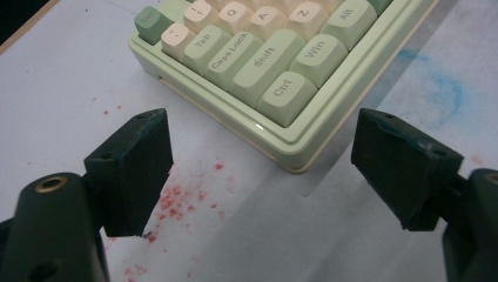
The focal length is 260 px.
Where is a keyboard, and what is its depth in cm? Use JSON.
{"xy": [275, 62], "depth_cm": 11.6}
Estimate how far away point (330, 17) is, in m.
0.12
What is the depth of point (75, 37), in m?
0.26
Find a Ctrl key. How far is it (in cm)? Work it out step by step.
Position in the image: (284, 100)
Edges: (269, 118), (302, 77)
Apparent span = sqrt((302 - 269)^2 + (118 - 77)^2) = 53 px
True span ≈ 2.2 cm
Depth = focal length * true span / apparent span = 260 * 2.2 / 53 = 10.8 cm
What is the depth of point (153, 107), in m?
0.17
